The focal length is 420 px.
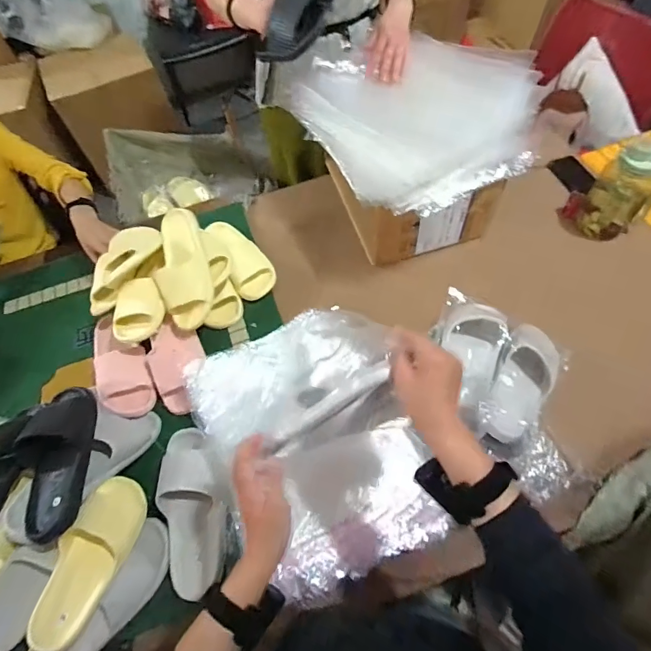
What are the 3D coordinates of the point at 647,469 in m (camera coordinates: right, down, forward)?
(0.526, 0.235, 0.684)

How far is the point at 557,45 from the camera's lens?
3.921 ft

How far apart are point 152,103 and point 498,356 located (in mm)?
1744

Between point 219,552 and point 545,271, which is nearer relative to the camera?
point 219,552

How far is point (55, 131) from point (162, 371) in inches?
62.17

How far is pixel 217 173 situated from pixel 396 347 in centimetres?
110.8

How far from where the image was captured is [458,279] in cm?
110.3

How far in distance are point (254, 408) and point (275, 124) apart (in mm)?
812

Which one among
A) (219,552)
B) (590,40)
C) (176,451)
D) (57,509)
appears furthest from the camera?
(590,40)

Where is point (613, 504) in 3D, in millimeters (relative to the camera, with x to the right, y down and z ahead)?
(463, 287, 672)

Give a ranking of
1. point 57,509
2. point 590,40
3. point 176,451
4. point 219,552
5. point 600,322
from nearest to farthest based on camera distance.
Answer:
point 57,509, point 219,552, point 176,451, point 600,322, point 590,40

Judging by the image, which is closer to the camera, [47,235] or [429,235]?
[429,235]

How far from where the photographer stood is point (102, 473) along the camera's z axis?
2.292ft

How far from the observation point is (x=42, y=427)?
2.223 ft

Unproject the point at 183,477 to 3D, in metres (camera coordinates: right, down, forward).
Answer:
(-0.240, 0.257, 0.708)

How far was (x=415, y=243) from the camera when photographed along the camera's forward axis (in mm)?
919

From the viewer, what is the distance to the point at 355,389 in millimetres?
470

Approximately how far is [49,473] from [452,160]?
0.845 m

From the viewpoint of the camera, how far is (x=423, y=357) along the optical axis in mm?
425

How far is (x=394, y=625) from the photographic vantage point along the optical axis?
26.63 inches

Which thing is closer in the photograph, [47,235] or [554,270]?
[554,270]

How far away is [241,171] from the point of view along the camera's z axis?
4.433 ft

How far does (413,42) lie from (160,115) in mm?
1335
